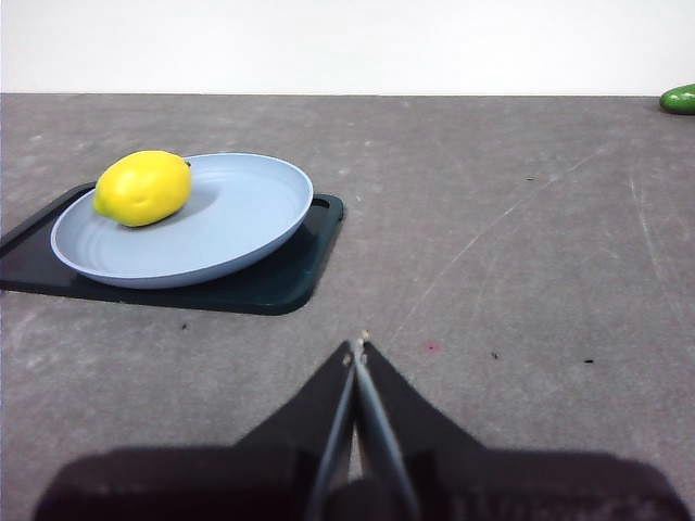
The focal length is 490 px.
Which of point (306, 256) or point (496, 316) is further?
point (306, 256)

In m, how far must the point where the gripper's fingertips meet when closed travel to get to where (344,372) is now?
0.027

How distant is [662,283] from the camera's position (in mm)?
339

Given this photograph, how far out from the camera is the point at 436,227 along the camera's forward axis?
1.363 feet

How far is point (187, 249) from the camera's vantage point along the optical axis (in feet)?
1.245

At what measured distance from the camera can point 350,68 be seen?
723 millimetres

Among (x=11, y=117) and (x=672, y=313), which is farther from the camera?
(x=11, y=117)

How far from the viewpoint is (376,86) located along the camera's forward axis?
0.731 m

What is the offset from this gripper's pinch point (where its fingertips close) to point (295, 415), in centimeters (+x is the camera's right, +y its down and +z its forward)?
(-1.1, 0.2, -4.5)

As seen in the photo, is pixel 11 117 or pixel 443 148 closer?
pixel 443 148

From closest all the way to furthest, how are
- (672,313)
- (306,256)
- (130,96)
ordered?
(672,313), (306,256), (130,96)

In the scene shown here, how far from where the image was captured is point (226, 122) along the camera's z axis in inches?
25.74

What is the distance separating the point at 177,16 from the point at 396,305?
2.011 feet

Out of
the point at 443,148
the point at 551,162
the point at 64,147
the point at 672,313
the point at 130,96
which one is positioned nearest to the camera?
the point at 672,313

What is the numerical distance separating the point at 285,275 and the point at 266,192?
0.383 ft

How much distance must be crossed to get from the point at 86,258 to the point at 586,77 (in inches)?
26.21

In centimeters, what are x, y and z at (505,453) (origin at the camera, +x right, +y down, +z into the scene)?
(1.8, 2.3, 5.8)

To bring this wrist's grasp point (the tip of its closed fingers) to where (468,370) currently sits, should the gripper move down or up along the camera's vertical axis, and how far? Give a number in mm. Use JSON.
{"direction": "down", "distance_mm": 38}

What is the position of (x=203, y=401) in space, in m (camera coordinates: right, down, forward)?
(-0.084, 0.078, 0.270)

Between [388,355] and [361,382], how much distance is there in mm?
189

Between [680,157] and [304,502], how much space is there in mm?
578

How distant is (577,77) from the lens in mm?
691

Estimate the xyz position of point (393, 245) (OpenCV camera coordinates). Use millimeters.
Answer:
(30, -11, 394)

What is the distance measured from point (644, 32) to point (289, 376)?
0.668 metres

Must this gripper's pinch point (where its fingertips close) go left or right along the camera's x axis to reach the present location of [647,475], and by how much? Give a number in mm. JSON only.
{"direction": "right", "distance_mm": 33}

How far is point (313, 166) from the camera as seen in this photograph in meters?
0.530

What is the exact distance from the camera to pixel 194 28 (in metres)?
0.720
